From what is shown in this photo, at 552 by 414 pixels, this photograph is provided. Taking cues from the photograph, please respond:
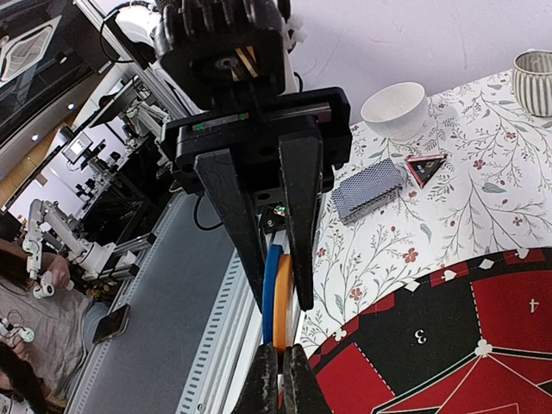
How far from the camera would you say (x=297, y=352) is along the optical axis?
0.08 m

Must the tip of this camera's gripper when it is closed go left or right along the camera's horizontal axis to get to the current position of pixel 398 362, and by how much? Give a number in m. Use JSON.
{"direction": "right", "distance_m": 0.113}

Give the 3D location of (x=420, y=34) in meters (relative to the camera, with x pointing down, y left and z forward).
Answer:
(-0.339, -0.284, 0.469)

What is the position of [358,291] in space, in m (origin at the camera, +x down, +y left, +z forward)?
(0.099, -0.094, 0.324)

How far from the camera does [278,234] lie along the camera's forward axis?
48.9cm

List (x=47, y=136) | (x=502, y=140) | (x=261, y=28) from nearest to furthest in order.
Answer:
1. (x=261, y=28)
2. (x=502, y=140)
3. (x=47, y=136)

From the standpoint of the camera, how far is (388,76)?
1.816ft

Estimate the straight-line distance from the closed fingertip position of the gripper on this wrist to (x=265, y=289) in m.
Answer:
0.03

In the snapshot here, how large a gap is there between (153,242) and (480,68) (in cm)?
93.8

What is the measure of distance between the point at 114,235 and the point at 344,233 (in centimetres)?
342.3

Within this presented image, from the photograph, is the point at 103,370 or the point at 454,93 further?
the point at 103,370

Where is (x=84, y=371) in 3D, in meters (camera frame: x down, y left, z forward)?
(0.420, 0.491, 0.552)

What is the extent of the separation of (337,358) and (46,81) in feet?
17.82

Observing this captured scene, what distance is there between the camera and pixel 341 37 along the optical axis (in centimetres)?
52.3

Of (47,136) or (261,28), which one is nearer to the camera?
(261,28)

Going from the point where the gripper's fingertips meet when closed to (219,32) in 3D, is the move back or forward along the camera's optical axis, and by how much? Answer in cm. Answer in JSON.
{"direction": "back", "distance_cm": 2.9}

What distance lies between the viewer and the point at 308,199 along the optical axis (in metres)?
0.13

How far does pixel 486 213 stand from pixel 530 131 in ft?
0.54

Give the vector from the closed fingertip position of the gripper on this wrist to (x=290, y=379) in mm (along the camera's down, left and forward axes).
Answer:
(-5, -2, -22)

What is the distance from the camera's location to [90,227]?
292.0 cm

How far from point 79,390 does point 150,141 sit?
332.6 centimetres

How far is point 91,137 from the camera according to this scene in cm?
310.7

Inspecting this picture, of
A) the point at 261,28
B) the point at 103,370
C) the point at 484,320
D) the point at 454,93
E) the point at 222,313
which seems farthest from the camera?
the point at 103,370

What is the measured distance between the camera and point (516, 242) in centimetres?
23.4

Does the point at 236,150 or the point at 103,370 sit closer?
the point at 236,150

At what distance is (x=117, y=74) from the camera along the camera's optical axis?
3.52 metres

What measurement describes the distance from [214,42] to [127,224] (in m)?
3.60
